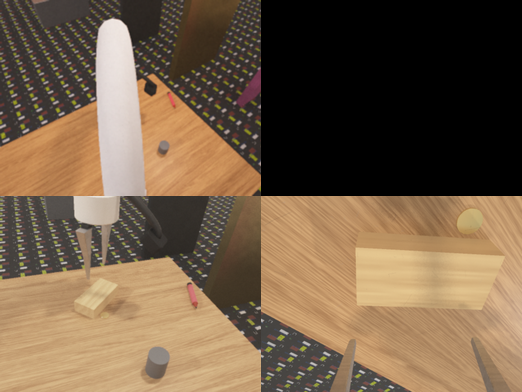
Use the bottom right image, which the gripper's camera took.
- How far is the spot at pixel 372,373 from me, looking through this camera?
A. 8.215 m B. 1.770 m C. 3.813 m D. 17.699 m
- B
- Does the spot at pixel 291,340 or the coin at 469,221 sit farther from the camera?
A. the coin at 469,221 B. the spot at pixel 291,340
- B
- How far back from the lens is the block at 424,270?
A. 0.149 m B. 0.088 m
- A
- which one is more distant the spot at pixel 285,244 or the spot at pixel 322,307
A. the spot at pixel 285,244 B. the spot at pixel 322,307
- B
- Is the spot at pixel 492,298 out past 0.3 m from the camera?
A. Yes B. No
- B
